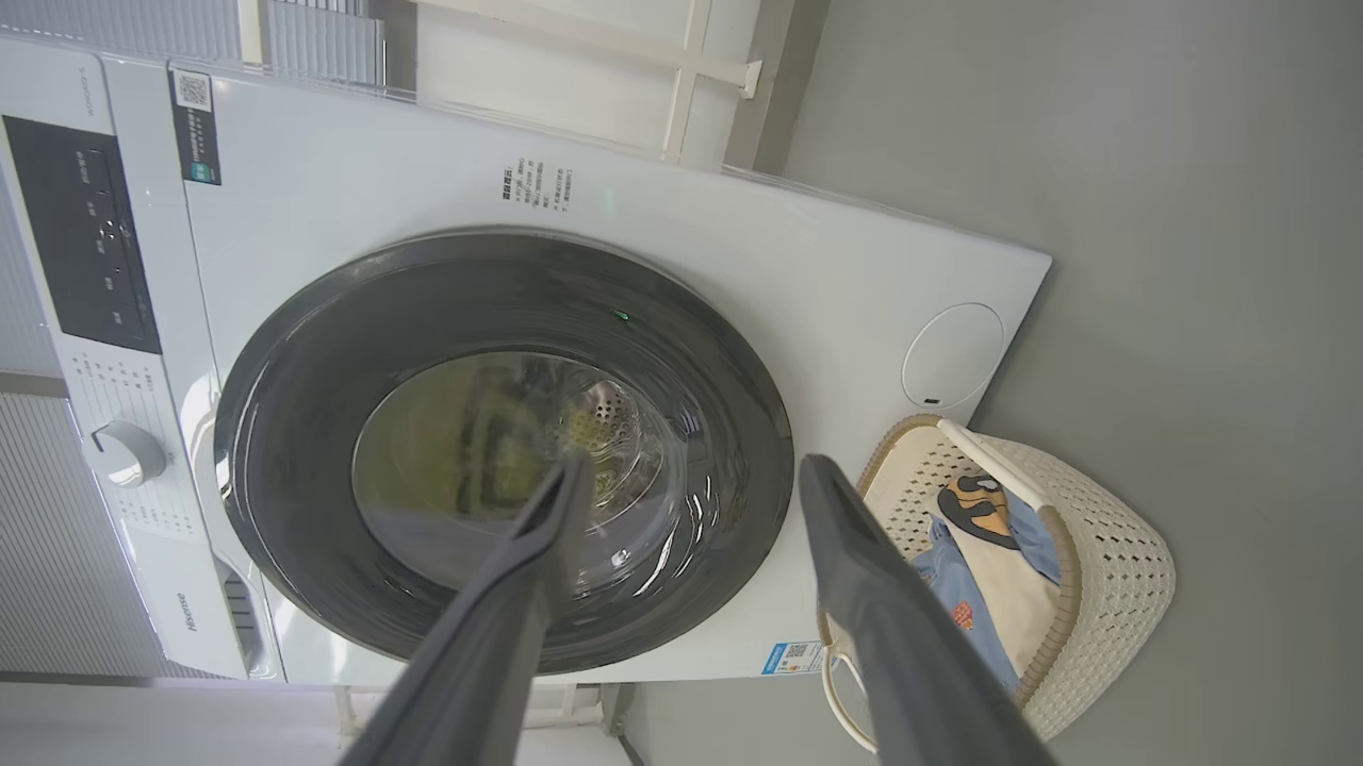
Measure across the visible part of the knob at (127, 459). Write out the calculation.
Actual size ~ 5.4 cm
Edges: (109, 422), (140, 484)
Apparent size = sqrt((140 - 109)**2 + (484 - 422)**2) = 69 px
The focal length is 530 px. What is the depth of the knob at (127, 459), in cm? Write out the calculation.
Distance = focal length * actual size / apparent size = 530 * 5.4 / 69 = 41.5 cm
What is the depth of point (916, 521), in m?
0.554
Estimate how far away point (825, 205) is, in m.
0.407
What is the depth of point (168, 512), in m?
0.459
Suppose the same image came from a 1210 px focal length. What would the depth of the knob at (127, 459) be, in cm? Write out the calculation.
Distance = focal length * actual size / apparent size = 1210 * 5.4 / 69 = 94.7 cm
